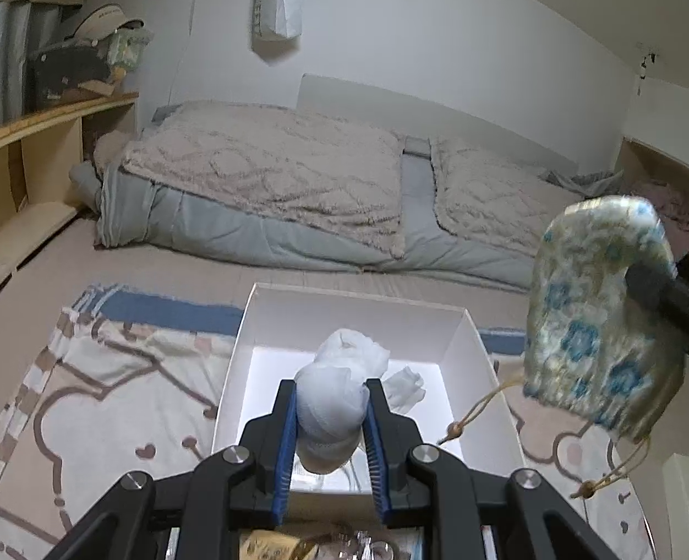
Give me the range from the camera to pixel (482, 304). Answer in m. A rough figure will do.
0.77 meters
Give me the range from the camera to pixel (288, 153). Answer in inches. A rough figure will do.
31 inches
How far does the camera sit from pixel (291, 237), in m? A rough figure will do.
0.74 meters
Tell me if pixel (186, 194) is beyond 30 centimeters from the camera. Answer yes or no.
yes
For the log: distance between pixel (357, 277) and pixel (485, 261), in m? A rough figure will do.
0.35 meters
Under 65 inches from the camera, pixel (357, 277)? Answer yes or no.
yes
